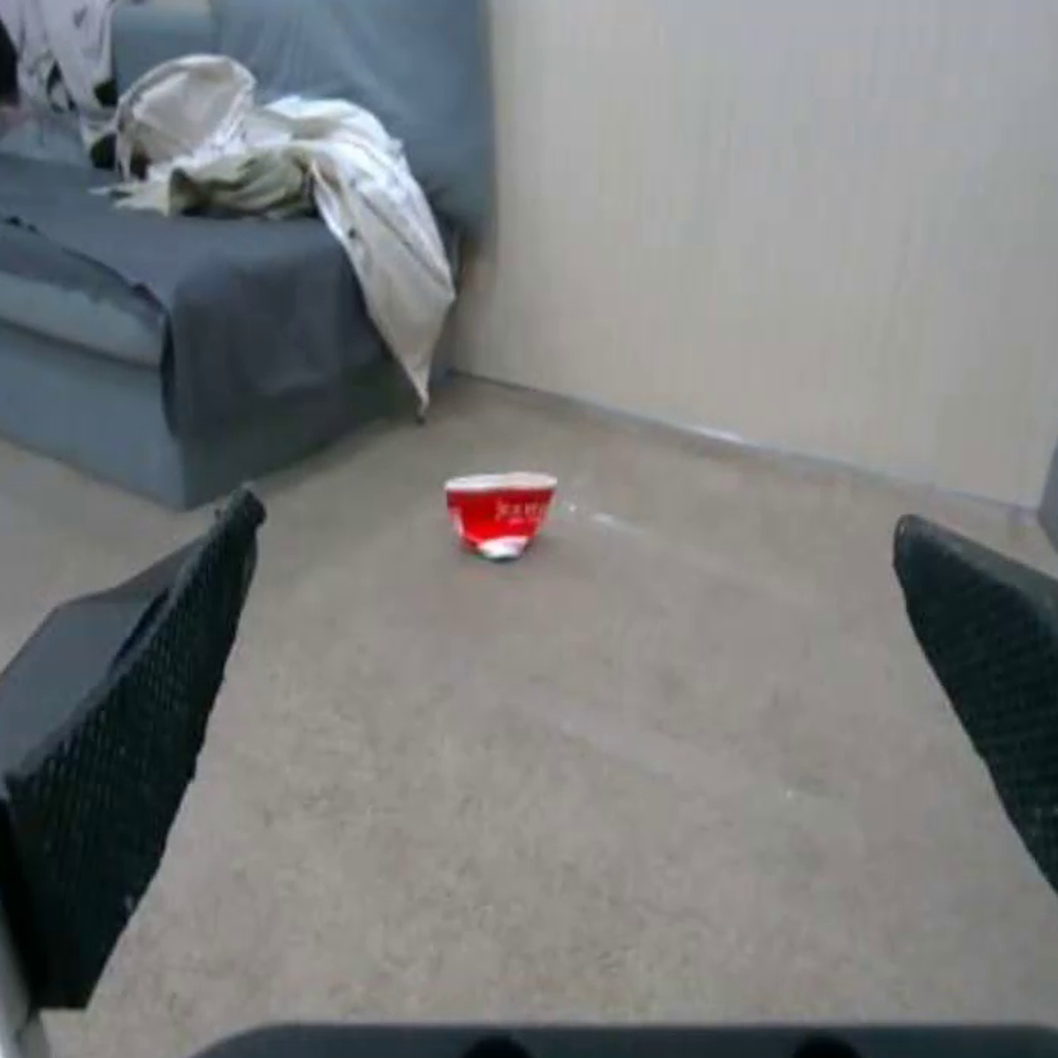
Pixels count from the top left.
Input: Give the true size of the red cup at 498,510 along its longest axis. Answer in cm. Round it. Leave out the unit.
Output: 13
